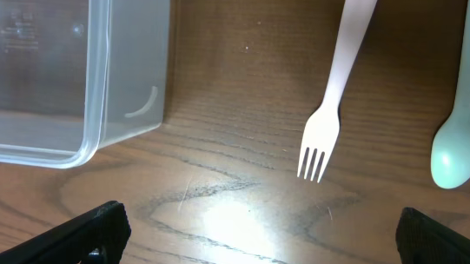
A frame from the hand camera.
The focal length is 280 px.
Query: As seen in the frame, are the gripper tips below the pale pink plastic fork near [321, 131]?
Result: Yes.
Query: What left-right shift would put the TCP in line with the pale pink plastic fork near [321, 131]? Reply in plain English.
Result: 1.9 in to the right.
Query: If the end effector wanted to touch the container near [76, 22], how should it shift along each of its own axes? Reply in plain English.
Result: It needs 6.2 in to the left, 2.0 in up and 7.2 in forward.
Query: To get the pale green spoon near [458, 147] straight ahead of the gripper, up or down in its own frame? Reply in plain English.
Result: In the end effector's frame, pointing straight at the pale green spoon near [458, 147] requires the gripper to move down.
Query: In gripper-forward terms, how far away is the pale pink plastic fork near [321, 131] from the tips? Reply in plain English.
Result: Estimated 4.9 in.
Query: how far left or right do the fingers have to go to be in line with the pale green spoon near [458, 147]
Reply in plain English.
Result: I'd say 5.6 in to the right.
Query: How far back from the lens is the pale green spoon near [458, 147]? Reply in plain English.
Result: I'd say 7.8 in.
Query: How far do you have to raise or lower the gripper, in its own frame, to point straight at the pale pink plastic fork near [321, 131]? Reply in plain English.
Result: In the gripper frame, the vertical correction needed to align with the pale pink plastic fork near [321, 131] is 1.0 in down.
